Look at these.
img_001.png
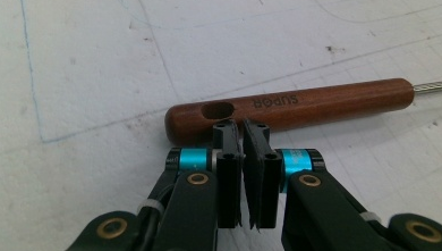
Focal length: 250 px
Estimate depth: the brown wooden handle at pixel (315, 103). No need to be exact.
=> Relative to the camera, the brown wooden handle at pixel (315, 103) sits at a depth of 12 cm.
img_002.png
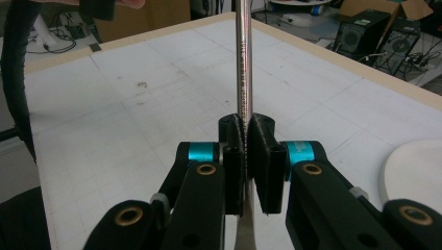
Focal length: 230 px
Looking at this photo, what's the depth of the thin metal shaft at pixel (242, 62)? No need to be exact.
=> From the lens, the thin metal shaft at pixel (242, 62) is about 10 cm away.
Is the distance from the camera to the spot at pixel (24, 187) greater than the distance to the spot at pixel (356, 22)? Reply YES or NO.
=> NO
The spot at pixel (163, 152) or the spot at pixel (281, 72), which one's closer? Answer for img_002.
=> Of the spot at pixel (281, 72) and the spot at pixel (163, 152), the camera is closer to the spot at pixel (163, 152).
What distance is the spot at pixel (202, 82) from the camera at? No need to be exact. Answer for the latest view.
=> The z-distance from the camera to the spot at pixel (202, 82) is 40 cm.
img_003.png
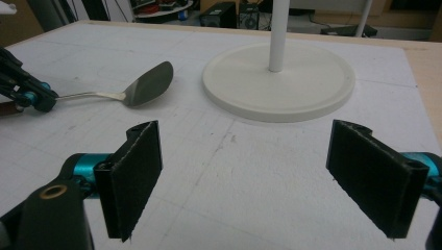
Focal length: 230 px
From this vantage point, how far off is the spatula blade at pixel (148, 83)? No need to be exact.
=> Relative to the camera, the spatula blade at pixel (148, 83) sits at a depth of 30 cm.
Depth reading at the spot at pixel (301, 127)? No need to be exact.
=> The spot at pixel (301, 127) appears at a camera distance of 25 cm.
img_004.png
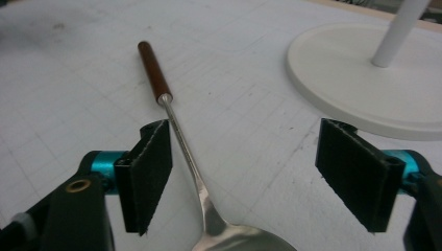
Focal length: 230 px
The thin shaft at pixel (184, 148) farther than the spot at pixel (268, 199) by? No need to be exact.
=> The depth of the thin shaft at pixel (184, 148) minus the depth of the spot at pixel (268, 199) comes out to 3 cm.
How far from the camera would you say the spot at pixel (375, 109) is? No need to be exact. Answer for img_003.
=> The spot at pixel (375, 109) has a depth from the camera of 26 cm.
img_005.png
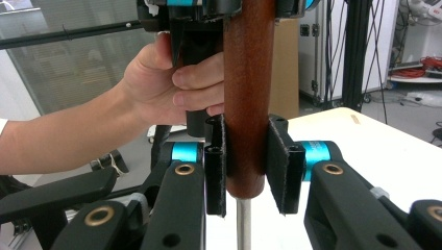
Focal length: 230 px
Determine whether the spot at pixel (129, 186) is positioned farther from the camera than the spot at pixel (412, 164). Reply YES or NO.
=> YES
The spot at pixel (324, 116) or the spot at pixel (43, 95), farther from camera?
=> Out of the spot at pixel (324, 116) and the spot at pixel (43, 95), the one further from the camera is the spot at pixel (43, 95).
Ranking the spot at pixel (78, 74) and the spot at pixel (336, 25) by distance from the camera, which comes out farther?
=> Of the spot at pixel (78, 74) and the spot at pixel (336, 25), the camera is farther from the spot at pixel (78, 74).
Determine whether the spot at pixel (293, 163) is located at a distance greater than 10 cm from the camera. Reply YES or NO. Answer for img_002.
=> NO
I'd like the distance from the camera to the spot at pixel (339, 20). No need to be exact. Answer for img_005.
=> The spot at pixel (339, 20) sits 145 cm from the camera.
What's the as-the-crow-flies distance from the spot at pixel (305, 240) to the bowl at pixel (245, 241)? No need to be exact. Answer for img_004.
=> The distance separating the spot at pixel (305, 240) and the bowl at pixel (245, 241) is roughly 4 cm.
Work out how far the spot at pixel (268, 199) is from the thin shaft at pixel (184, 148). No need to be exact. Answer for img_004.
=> The spot at pixel (268, 199) and the thin shaft at pixel (184, 148) sit about 8 cm from each other.
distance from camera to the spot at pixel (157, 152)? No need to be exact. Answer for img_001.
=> By my estimate, the spot at pixel (157, 152) is 11 cm from the camera.
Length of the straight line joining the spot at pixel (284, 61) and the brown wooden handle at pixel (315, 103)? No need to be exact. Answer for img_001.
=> The spot at pixel (284, 61) and the brown wooden handle at pixel (315, 103) are 4 cm apart.
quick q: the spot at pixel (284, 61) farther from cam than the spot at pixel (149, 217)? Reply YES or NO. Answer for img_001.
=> YES
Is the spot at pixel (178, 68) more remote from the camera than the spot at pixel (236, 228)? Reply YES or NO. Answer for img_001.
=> YES
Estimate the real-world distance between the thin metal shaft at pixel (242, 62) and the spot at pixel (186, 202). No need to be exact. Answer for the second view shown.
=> The distance separating the thin metal shaft at pixel (242, 62) and the spot at pixel (186, 202) is roughly 6 cm.
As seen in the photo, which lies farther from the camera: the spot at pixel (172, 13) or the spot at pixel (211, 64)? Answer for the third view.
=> For the spot at pixel (172, 13) versus the spot at pixel (211, 64), the deeper object is the spot at pixel (172, 13).
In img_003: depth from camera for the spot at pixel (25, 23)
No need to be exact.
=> The camera sees the spot at pixel (25, 23) at a depth of 155 cm.
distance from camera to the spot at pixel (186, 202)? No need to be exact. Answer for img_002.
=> The estimated depth of the spot at pixel (186, 202) from the camera is 6 cm.
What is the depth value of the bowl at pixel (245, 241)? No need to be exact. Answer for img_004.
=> The camera depth at the bowl at pixel (245, 241) is 15 cm.
